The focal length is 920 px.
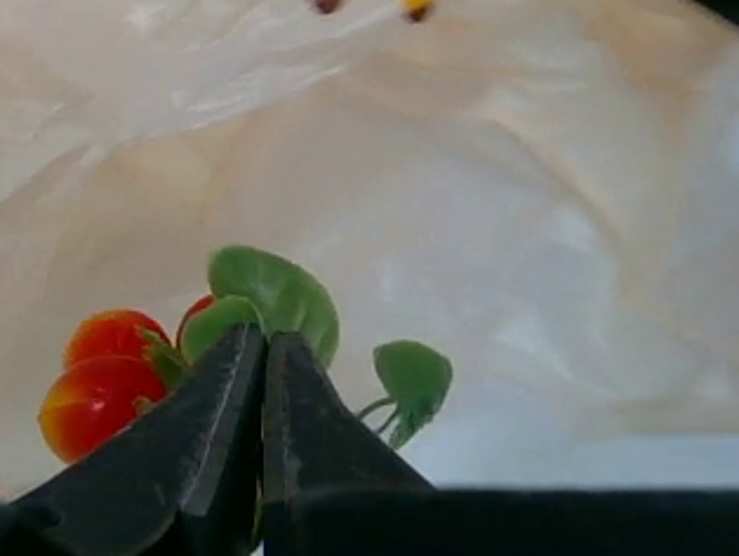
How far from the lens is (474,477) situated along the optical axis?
342 millimetres

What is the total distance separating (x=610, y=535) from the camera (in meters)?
0.033

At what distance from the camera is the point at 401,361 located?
20.7 centimetres

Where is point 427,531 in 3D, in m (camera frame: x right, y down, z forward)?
(0.002, 0.009, 0.033)

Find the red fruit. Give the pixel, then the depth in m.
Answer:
[102, 380], 0.161 m

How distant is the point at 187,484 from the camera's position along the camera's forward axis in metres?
0.083

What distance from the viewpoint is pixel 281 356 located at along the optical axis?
127 mm

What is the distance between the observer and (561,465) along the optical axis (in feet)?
1.176

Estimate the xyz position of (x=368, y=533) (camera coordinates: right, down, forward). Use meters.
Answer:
(0.000, 0.009, 0.032)

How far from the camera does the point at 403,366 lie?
206 millimetres

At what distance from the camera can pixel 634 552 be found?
0.033 m
